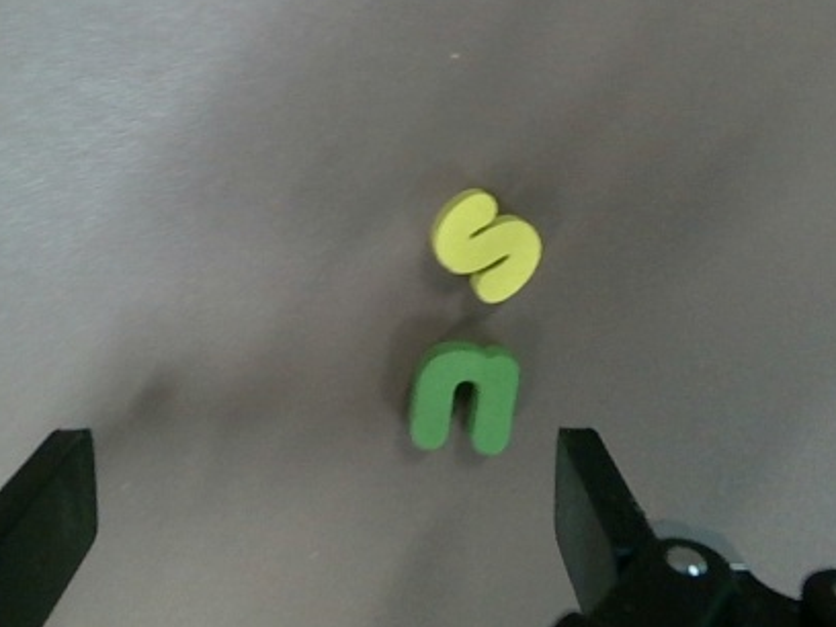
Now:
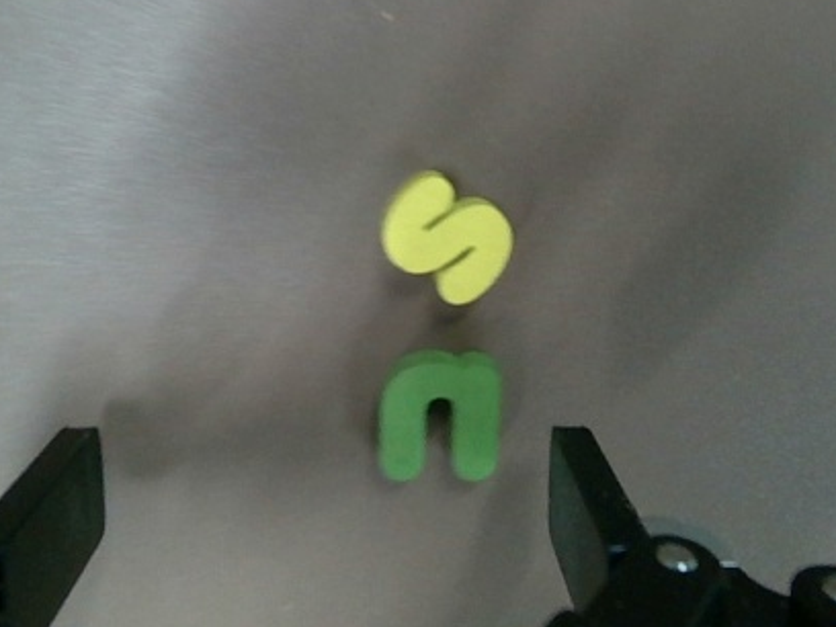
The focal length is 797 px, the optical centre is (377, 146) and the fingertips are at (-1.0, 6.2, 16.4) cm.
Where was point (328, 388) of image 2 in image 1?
[371, 366]
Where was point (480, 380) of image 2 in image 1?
[502, 369]
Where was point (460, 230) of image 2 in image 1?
[498, 240]
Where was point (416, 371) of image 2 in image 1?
[449, 357]
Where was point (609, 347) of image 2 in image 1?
[610, 351]
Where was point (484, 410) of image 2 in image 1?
[503, 395]
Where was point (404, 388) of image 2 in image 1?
[437, 370]
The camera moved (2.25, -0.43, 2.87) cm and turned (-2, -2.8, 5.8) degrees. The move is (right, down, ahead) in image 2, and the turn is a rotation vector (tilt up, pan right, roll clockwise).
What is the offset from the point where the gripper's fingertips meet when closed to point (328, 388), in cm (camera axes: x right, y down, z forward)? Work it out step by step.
In image 1: (371, 366)
Lens distortion: small
With the camera's turn undone = (371, 366) rotated by (2, 2.8, -5.8) degrees = (430, 334)
Shift in x = 430 - 328 = 102 px
Pixels from centre = 430 - 377 = 53 px
Depth = (focal length * move right - pixels from centre * move ahead) / shift = (797 * 2.25 - 53 * 2.87) / 102 = (1793.25 - 152.11) / 102 = 1641.14 / 102 = 16.1 cm
Right of the camera = (x - centre x) * depth / focal length = (328 - 377) * 16.1 / 797 = -1.0 cm
Down from the camera = (y - centre y) * depth / focal length = (388 - 146) * 16.1 / 797 = 4.9 cm
Offset = (right, down, depth) - fingertips = (-1.0, 4.9, 16.1) - (-1.0, 6.2, 16.4) = (0.0, -1.3, -0.3) cm
Between the fingers? maybe
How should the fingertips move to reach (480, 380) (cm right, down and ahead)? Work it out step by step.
In image 1: (502, 369)
Lens distortion: small
With the camera's turn undone = (502, 369) rotated by (2, 2.8, -5.8) degrees = (561, 326)
Shift in x = 561 - 480 = 81 px
Pixels from centre = 561 - 377 = 184 px
Depth = (focal length * move right - pixels from centre * move ahead) / shift = (797 * 2.25 - 184 * 2.87) / 81 = (1793.25 - 528.08) / 81 = 1265.17 / 81 = 15.6 cm
Right of the camera = (x - centre x) * depth / focal length = (480 - 377) * 15.6 / 797 = 2.0 cm
Down from the camera = (y - centre y) * depth / focal length = (380 - 146) * 15.6 / 797 = 4.6 cm
Offset = (right, down, depth) - fingertips = (2.0, 4.6, 15.6) - (-1.0, 6.2, 16.4) = (3.0, -1.6, -0.8) cm
Between the fingers? maybe
